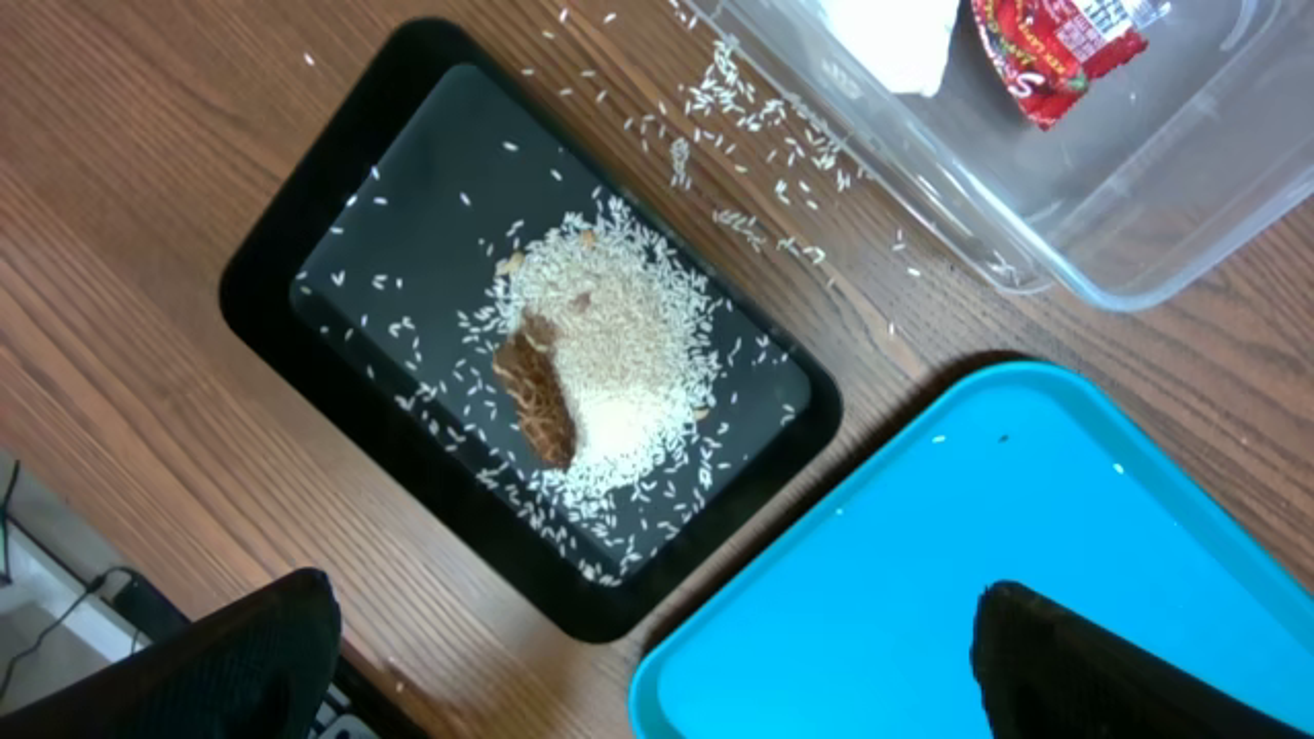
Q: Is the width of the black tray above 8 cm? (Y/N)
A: Y
